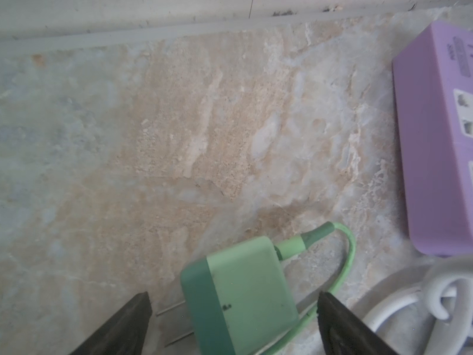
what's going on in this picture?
a pale green plug with a cord sits between two dark gripper fingertips on a marbled surface, with a purple object and a white cable off to the right.
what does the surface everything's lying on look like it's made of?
stone or stone-look tile
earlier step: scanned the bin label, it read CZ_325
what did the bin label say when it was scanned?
CZ_325
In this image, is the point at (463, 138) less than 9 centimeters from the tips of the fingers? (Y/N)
N
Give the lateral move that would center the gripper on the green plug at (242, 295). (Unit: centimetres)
0.4 to the right
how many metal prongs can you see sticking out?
two
